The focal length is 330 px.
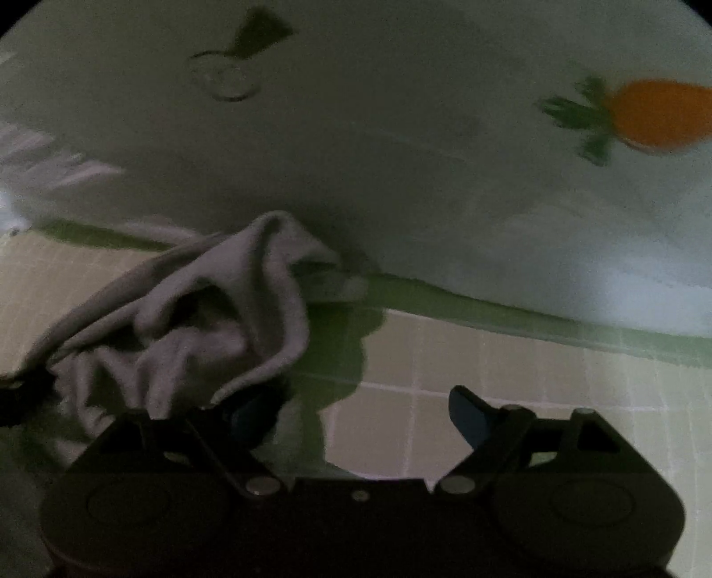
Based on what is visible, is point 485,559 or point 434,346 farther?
point 434,346

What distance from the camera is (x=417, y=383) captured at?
6.46 inches

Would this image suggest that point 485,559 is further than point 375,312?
No

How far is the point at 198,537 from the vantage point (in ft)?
0.124

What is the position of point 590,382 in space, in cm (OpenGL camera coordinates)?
(14.2, -4.4, -16.6)

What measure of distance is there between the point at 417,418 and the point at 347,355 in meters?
0.050

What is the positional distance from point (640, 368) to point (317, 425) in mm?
222

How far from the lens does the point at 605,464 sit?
51 millimetres

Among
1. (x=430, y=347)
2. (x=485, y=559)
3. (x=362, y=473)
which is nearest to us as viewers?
(x=485, y=559)

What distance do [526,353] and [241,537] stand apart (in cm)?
18.0

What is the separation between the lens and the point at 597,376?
168 mm

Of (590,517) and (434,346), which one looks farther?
(434,346)

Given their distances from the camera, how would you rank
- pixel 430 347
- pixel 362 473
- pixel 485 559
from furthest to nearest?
pixel 430 347 → pixel 362 473 → pixel 485 559

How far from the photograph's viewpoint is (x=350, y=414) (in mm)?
154

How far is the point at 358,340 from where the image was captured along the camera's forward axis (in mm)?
179

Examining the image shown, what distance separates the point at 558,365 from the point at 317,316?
14.8cm

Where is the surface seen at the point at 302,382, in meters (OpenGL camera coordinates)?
(-0.031, -0.037, -0.165)

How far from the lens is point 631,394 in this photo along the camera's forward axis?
0.522 feet

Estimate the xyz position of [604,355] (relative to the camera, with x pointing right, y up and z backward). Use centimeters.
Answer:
(16.4, -3.0, -17.8)

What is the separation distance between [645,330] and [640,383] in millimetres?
52

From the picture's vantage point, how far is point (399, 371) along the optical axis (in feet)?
0.550

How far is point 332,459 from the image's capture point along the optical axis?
0.140 meters

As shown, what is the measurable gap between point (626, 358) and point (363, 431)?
0.623 feet
